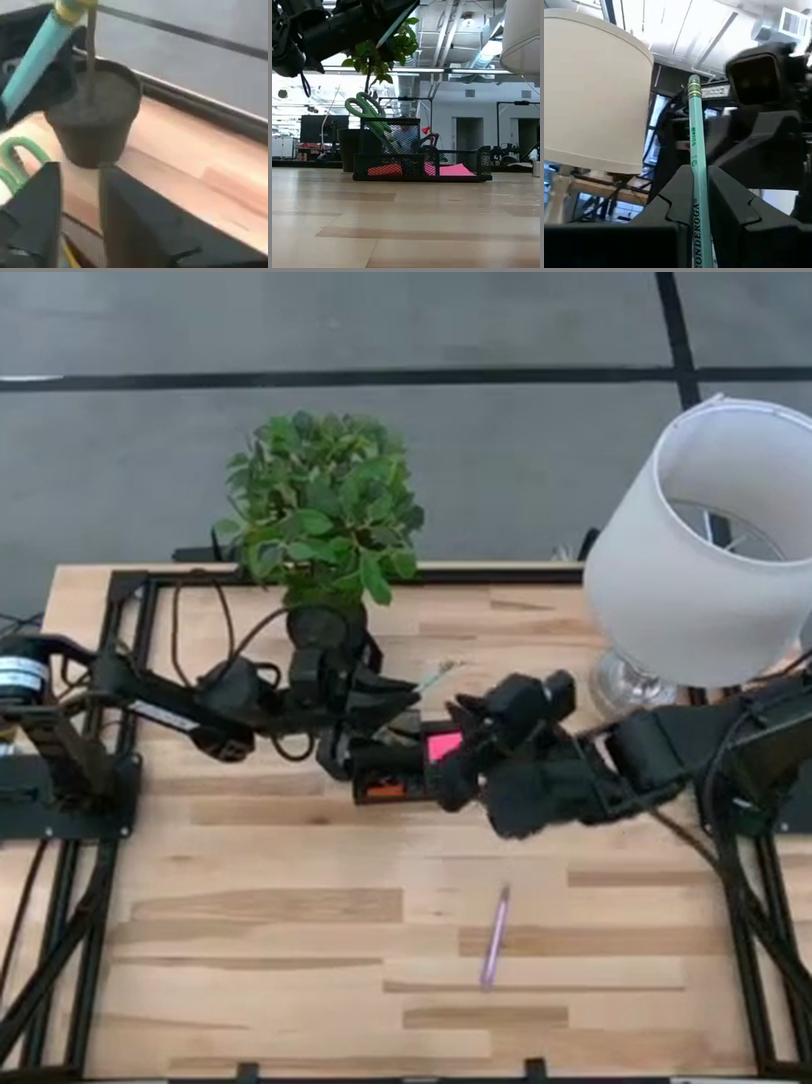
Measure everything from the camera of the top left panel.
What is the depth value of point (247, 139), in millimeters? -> 543 mm.
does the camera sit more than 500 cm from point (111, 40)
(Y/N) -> N.
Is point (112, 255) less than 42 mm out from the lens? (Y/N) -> N.
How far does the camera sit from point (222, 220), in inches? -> 18.1 in.
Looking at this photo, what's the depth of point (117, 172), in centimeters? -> 10.0 cm.
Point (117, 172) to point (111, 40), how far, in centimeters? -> 226.7 cm.
